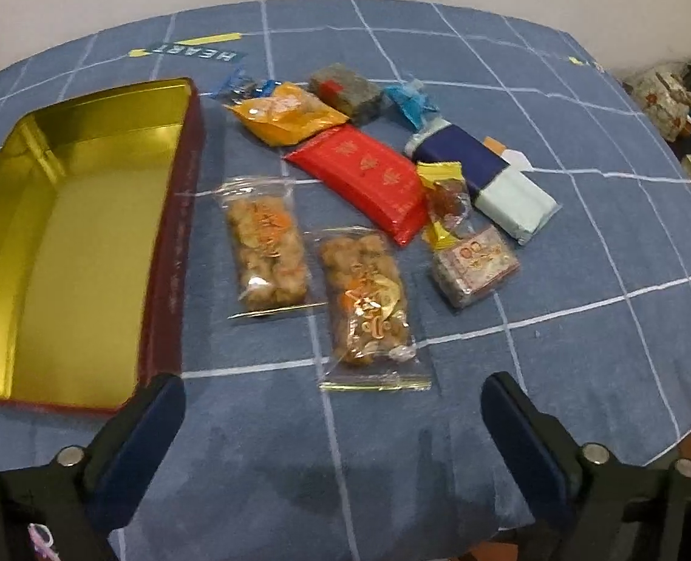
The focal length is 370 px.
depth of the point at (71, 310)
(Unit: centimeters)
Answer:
19.3cm
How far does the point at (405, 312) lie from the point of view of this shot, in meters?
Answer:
0.202m
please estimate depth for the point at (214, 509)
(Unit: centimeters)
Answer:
15.6cm
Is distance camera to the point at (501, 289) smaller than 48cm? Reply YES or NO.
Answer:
YES
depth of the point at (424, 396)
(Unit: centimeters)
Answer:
19.4cm
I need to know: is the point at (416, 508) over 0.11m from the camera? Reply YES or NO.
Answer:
YES
